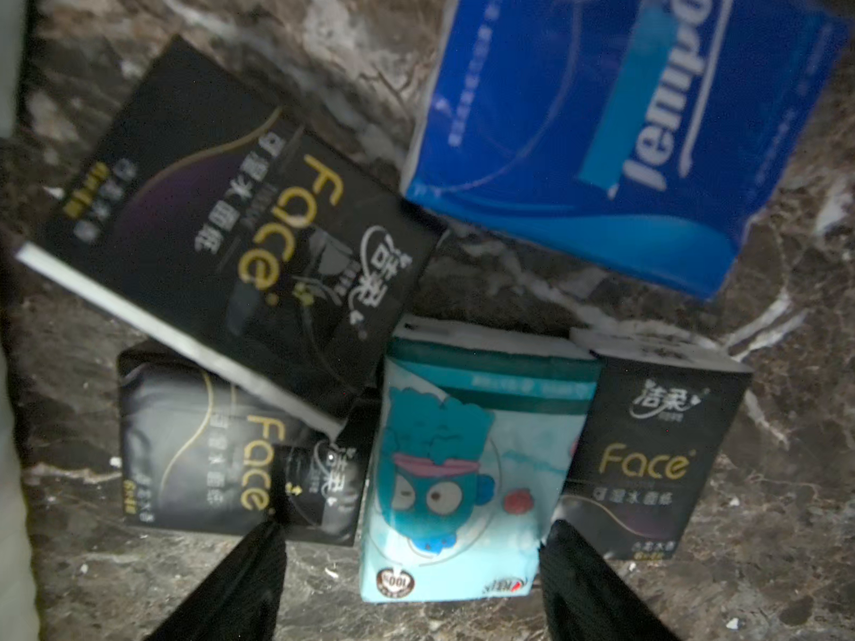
> What translation, sideways and vertical only, points the jaws at the teal-white pack at (454,471), in millimeters?
right: 11 mm; up: 18 mm
> What translation, sideways and vertical only, points the jaws at the blue pack at (622,140)?
[A] right: 40 mm; up: 87 mm
[B] left: 40 mm; up: 87 mm
[C] left: 40 mm; down: 87 mm
[D] right: 40 mm; down: 87 mm
A
> How far is the blue pack at (622,140) beyond where the jaws currently end, along the gripper axis, in millimeters?
14 mm
